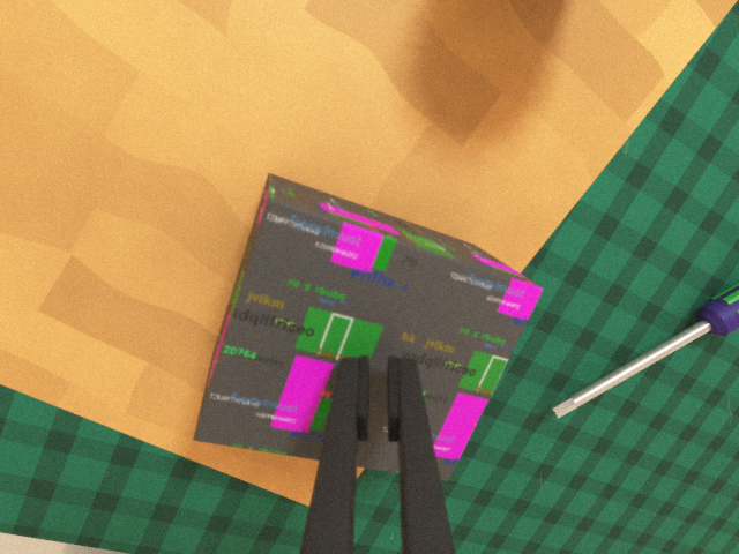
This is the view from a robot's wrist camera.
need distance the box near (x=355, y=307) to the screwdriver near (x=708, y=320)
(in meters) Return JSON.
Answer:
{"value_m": 0.175}
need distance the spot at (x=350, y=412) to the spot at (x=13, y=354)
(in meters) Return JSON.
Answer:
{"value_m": 0.128}
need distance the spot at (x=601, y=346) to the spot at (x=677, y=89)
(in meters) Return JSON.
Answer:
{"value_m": 0.110}
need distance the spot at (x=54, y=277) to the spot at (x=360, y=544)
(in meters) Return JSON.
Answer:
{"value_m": 0.175}
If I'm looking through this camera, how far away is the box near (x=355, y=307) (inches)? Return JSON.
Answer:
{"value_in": 4.8}
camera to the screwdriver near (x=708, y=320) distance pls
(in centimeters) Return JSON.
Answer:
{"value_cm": 20.4}
